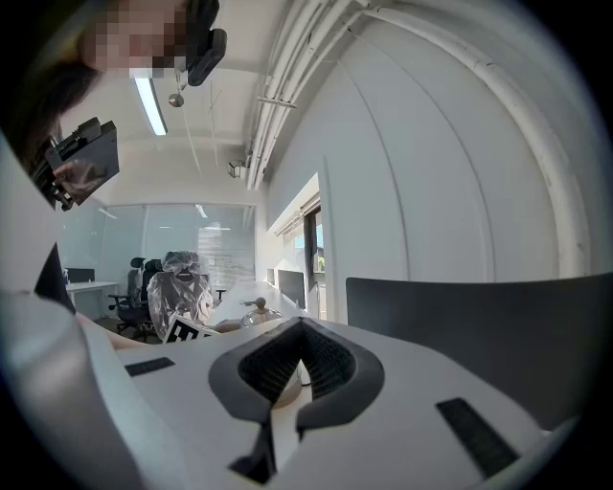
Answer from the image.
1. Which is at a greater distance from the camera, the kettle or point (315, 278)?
Point (315, 278).
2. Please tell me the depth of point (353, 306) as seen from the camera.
Approximately 16.9 in.
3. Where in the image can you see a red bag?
No red bag in view, so I can't say.
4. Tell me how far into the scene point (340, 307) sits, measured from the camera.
Approximately 33.6 in.
